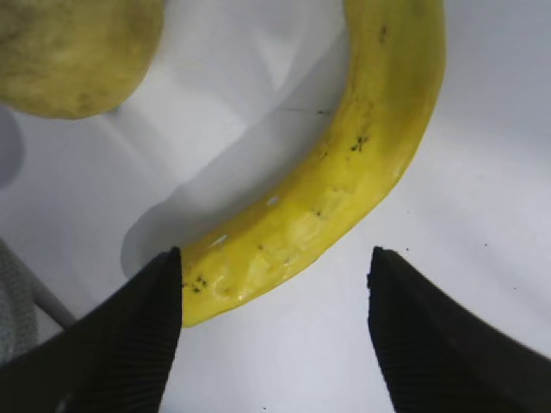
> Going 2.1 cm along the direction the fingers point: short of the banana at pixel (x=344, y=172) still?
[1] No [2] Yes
[2]
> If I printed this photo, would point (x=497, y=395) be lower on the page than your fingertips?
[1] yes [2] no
[1]
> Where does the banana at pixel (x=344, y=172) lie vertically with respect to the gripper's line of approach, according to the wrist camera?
1.6 cm up
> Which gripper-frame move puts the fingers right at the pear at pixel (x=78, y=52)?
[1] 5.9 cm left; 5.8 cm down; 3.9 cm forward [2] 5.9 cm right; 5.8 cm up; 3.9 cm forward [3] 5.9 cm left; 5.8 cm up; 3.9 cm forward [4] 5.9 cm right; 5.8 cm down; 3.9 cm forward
[3]
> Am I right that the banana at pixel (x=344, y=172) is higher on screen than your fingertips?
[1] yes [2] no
[1]
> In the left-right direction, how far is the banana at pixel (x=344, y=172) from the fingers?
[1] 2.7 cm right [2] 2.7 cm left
[1]
